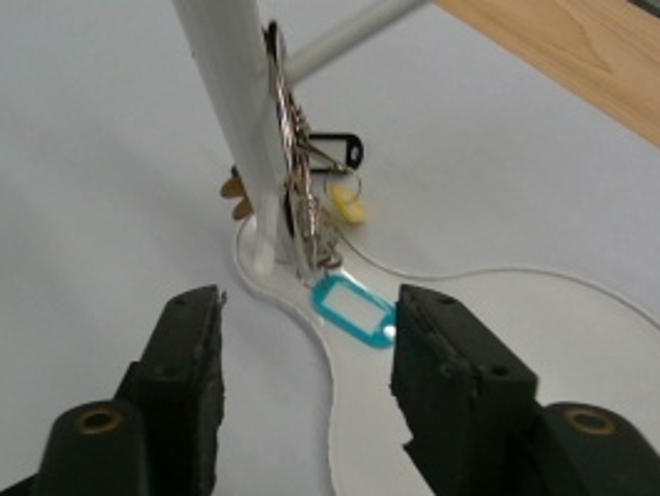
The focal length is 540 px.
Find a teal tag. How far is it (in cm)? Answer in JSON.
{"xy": [352, 310], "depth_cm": 26.8}
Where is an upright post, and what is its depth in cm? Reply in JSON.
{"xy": [235, 100], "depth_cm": 16.2}
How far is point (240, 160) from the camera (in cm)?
19.5
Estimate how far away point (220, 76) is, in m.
0.152
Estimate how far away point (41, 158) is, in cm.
34.2
